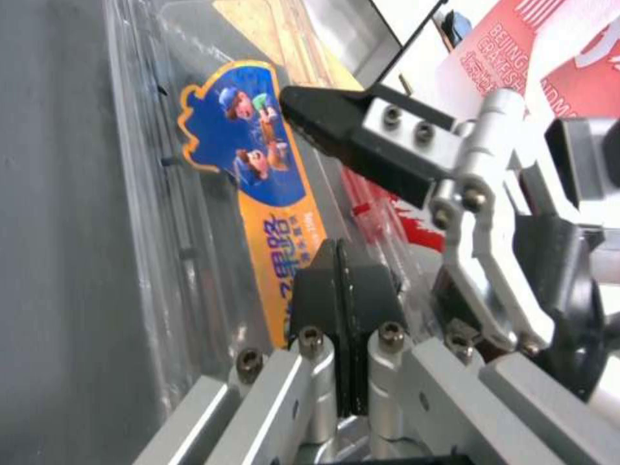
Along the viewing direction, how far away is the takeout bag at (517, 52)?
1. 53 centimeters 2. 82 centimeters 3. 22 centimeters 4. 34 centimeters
3
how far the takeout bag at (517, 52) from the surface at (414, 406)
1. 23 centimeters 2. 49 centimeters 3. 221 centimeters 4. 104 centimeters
1
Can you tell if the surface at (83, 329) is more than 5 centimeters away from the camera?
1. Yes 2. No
1
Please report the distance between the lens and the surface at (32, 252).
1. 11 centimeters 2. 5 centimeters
1
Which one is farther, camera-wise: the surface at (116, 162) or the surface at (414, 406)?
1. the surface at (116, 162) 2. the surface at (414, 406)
1
